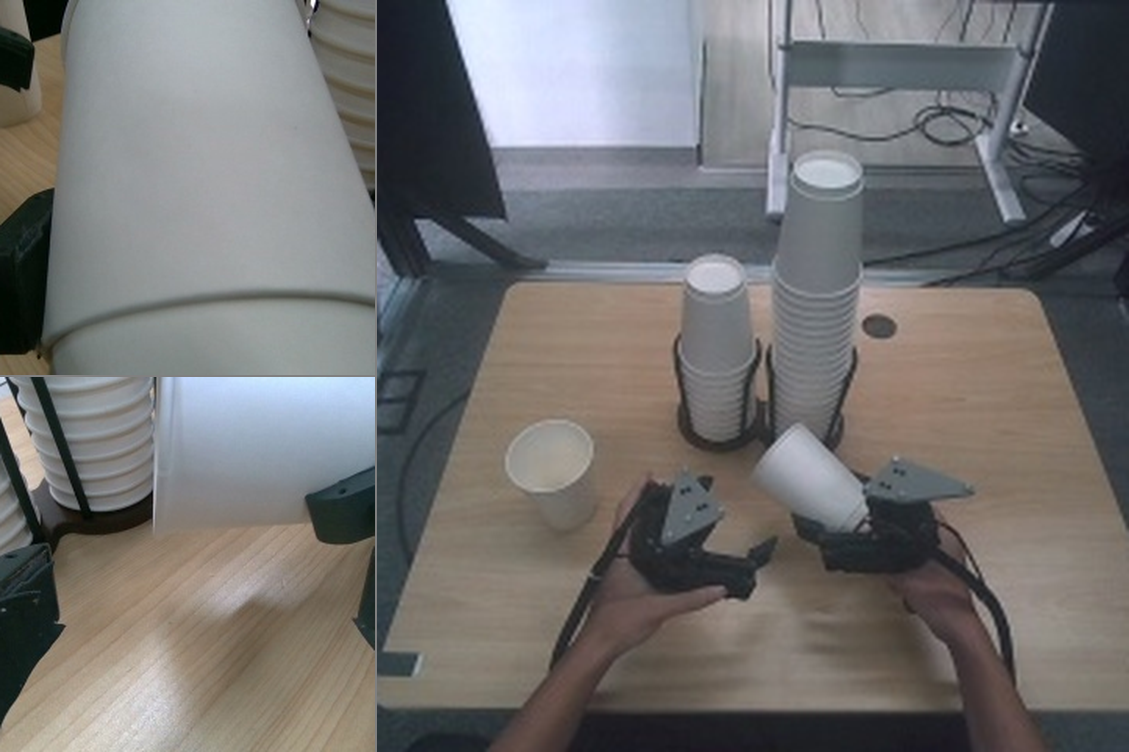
- Distance of pixel <332, 16> from the lens in millimeters?
- Roughly 159 mm from the viewpoint.
- Q: distance between pixel <8, 302> and the cup located at <210, 174> in millimeters?
- Straight line: 45 mm.
- From this vantage point, how far off is the cup located at <210, 174> in millimeters?
- 56 mm or so.
